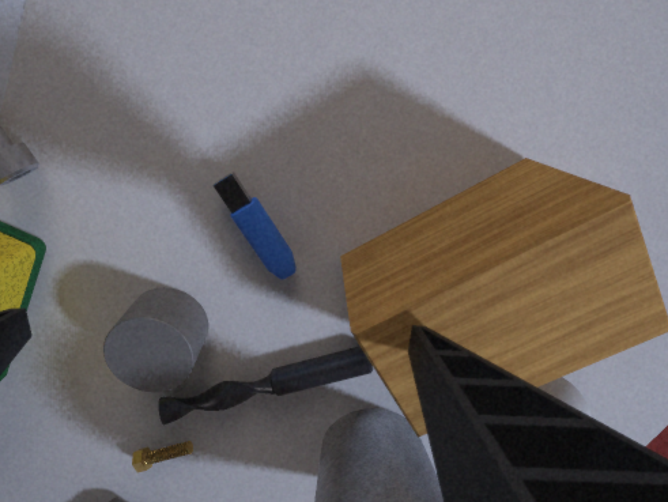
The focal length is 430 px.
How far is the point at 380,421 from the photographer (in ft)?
0.62

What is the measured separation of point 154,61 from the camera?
0.14m

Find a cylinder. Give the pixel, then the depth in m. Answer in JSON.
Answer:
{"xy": [157, 340], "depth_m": 0.153}

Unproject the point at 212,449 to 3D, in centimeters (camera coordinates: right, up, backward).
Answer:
(-5.9, -9.6, -20.5)

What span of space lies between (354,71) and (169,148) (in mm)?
71

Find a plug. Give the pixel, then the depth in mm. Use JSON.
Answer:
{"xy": [256, 226], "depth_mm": 154}

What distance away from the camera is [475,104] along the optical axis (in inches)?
6.02

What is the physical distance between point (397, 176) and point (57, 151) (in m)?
0.12

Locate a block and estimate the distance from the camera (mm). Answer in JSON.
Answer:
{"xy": [508, 280], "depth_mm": 114}

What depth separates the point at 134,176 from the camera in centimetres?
15.7

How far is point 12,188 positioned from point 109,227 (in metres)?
0.04

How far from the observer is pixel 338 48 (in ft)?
0.47

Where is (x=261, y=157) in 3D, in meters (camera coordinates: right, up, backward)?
(-0.026, 0.034, -0.156)

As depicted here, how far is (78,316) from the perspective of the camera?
0.579 feet

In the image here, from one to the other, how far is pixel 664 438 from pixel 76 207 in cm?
145.6

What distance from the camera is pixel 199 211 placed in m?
0.16

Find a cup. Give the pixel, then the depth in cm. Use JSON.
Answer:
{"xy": [377, 483], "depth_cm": 15.6}

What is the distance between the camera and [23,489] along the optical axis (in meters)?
0.21
